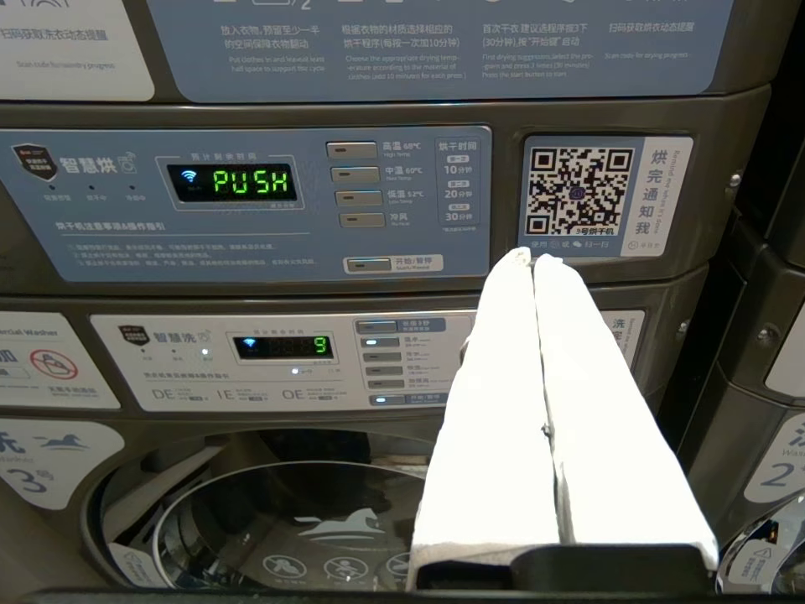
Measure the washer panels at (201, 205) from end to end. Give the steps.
Real size ≈ 28.9 cm
Opposite edges: (18, 207), (489, 204)
Size in the image = √((489 - 18)² + (207 - 204)²) = 471 px
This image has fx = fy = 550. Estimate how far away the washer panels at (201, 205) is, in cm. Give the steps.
Distance = focal length × real size / size in the image = 550 × 28.9 / 471 = 33.7 cm
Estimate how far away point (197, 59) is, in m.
0.273
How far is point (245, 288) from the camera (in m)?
0.370
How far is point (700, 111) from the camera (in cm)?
31.4
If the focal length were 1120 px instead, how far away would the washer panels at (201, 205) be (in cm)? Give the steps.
Distance = focal length × real size / size in the image = 1120 × 28.9 / 471 = 68.7 cm
